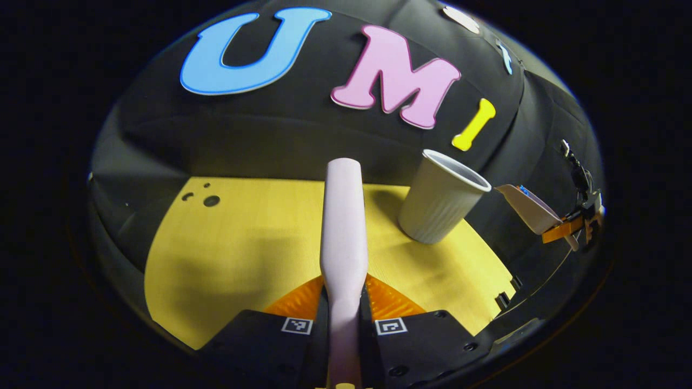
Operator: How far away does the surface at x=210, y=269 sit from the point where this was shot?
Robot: Estimated at 9.2 inches.
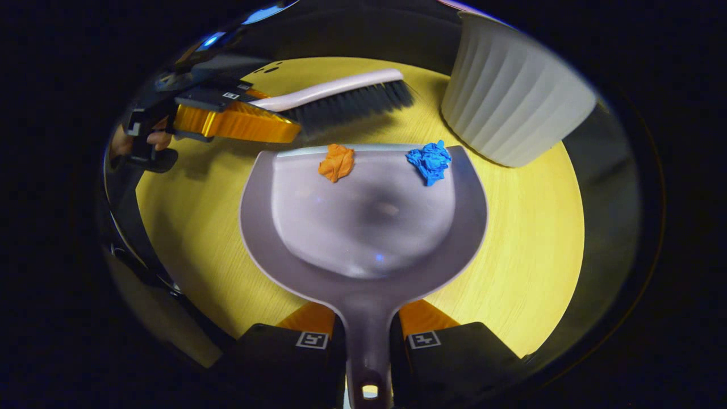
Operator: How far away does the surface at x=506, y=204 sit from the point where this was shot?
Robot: Estimated at 7.0 inches.
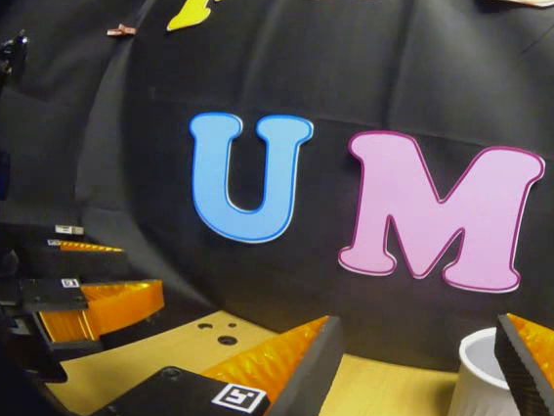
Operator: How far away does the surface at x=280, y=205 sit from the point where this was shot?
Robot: Estimated at 23.0 inches.
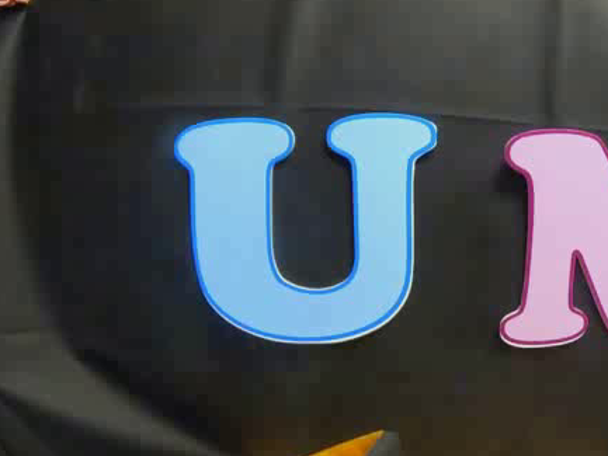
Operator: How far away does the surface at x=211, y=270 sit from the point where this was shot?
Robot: Estimated at 23.5 inches.
